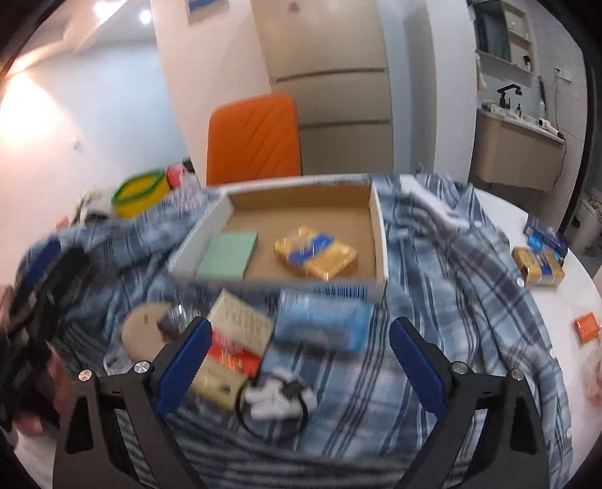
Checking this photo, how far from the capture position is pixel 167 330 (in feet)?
0.592

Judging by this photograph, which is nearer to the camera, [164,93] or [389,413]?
[389,413]

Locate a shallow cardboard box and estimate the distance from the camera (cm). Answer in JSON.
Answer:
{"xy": [379, 241], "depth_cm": 23.5}

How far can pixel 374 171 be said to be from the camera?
3.394 ft

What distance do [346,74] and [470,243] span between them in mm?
910

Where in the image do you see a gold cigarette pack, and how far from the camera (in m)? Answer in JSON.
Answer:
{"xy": [316, 255], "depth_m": 0.255}

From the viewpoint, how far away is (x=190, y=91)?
1239 mm

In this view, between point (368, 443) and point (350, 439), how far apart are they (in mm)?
15

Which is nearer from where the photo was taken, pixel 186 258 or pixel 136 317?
pixel 136 317

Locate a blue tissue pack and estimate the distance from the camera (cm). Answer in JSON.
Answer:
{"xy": [324, 319], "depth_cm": 17.4}

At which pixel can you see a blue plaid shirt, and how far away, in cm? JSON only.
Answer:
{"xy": [451, 301], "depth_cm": 19.7}

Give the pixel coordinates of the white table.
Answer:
[564,301]

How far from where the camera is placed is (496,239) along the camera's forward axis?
8.46 inches

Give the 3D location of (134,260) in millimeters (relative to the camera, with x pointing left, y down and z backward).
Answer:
(248, 10, -281)

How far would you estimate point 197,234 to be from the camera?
300mm

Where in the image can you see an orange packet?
(587, 325)

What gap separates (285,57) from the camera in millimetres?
712

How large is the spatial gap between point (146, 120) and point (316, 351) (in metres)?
3.333

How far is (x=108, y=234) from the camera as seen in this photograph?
0.280 m

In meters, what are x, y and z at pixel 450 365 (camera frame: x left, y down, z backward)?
(-0.055, 0.041, -0.064)

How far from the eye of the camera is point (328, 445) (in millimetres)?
128

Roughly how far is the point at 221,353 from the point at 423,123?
1.425 metres

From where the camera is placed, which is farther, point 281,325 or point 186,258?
point 186,258
